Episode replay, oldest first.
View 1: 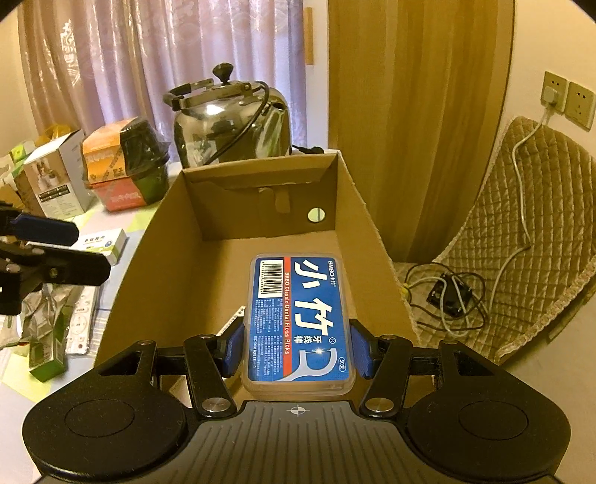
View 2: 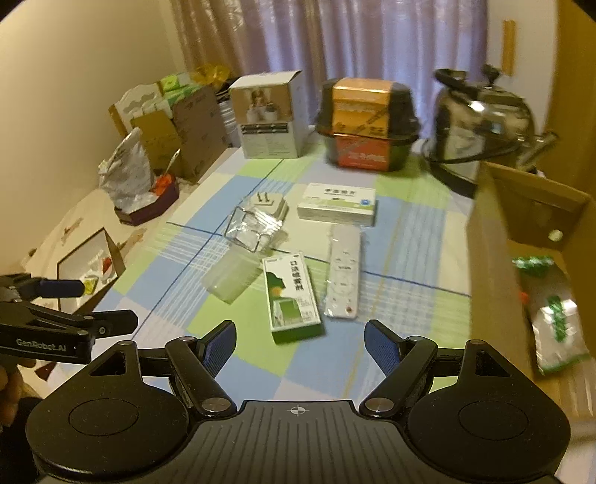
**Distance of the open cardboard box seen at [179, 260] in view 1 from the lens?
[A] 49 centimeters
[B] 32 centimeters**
B

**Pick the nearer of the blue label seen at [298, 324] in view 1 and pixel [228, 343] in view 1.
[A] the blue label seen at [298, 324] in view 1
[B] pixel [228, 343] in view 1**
B

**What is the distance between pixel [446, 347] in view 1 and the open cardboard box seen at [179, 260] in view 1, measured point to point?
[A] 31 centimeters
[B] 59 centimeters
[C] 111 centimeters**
A

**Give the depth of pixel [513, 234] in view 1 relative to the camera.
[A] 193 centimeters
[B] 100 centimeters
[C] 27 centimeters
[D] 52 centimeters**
D

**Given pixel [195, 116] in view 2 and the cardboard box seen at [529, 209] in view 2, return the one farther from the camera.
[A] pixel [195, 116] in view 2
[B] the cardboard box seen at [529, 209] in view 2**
A

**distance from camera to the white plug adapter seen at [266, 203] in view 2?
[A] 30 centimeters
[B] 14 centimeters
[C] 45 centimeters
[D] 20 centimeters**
C

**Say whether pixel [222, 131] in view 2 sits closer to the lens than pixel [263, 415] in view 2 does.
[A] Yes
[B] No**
B

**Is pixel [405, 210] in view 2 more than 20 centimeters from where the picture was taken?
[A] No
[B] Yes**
B

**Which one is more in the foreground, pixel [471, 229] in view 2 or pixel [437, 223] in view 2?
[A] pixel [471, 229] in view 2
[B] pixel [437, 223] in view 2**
A

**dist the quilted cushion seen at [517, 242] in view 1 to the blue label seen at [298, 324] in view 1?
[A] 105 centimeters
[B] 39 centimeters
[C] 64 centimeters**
C

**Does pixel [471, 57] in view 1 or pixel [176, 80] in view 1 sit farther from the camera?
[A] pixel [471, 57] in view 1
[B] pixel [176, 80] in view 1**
B

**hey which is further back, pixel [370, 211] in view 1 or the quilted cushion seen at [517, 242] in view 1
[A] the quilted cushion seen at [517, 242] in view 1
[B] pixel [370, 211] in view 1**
B

